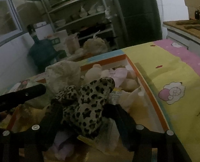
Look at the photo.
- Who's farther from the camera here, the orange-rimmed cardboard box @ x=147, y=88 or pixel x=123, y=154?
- It would be the orange-rimmed cardboard box @ x=147, y=88.
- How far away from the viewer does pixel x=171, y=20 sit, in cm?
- Roughly 123.3 centimetres.
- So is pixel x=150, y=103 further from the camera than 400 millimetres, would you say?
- no
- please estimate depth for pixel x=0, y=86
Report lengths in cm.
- Around 49.4 centimetres.
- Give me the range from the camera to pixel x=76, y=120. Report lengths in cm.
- Looks like 11.0 centimetres.
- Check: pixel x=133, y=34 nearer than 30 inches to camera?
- no
